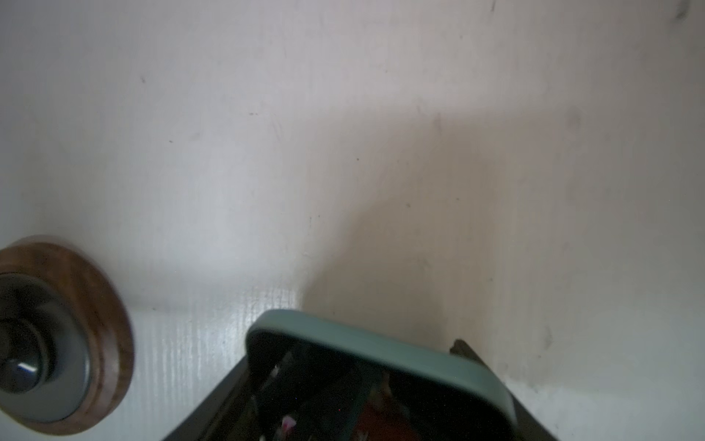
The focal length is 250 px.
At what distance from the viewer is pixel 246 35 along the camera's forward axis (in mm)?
97

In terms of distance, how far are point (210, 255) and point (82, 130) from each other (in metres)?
0.077

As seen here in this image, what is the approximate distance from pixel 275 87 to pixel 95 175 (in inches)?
3.64

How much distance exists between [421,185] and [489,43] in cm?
5.3

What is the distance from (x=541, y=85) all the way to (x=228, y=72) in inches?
4.69

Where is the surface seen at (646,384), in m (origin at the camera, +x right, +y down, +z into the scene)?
(0.109, 0.061, 0.094)

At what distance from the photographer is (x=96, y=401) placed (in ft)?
0.387

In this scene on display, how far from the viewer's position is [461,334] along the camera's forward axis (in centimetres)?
10.1

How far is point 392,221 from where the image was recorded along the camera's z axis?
99mm

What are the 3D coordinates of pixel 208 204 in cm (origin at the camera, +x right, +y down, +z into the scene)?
(-6.5, -0.4, 10.6)

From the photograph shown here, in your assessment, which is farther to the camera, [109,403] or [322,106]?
[109,403]

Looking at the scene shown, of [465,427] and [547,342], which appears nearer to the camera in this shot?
[465,427]

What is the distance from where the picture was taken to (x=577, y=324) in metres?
0.095

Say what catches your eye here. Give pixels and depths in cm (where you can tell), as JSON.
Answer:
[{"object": "wood-based stand", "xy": [76, 328], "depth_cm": 11.2}, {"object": "dark phone", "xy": [381, 344]}]

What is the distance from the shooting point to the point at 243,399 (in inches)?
2.56

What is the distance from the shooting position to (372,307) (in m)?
0.103

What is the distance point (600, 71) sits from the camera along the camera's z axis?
8.6 cm
